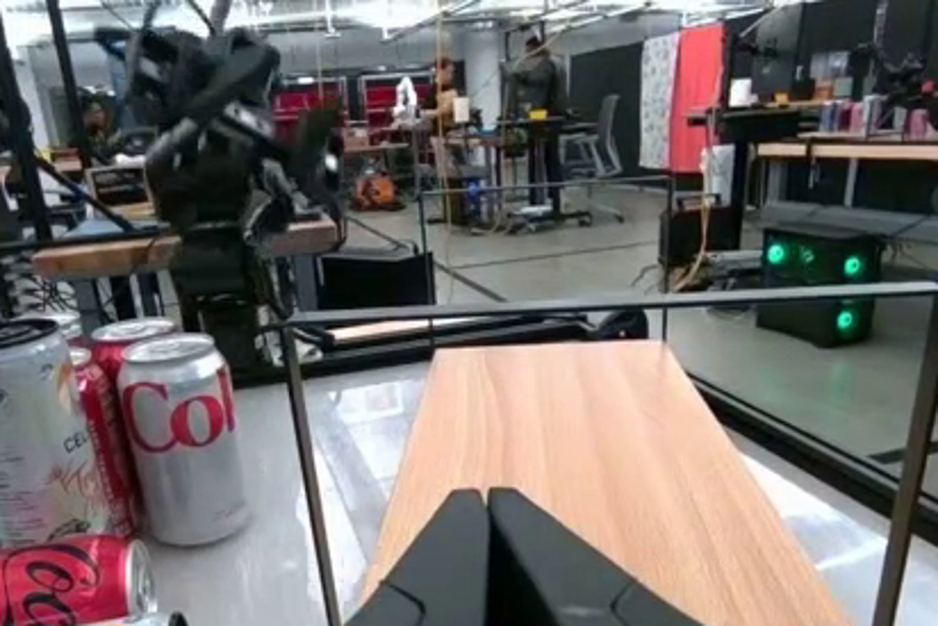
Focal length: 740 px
Prompt: How far away along the pointing direction is the long pale plank near 611,488 from the gripper fingertips?
(a) 49.5 centimeters (b) 24.8 centimeters (c) 99.0 centimeters
Response: (b)

Prompt: Where does the long pale plank near 611,488 sit laterally compared with the fingertips?
(a) 9.2 centimeters left (b) 9.2 centimeters right
Response: (b)

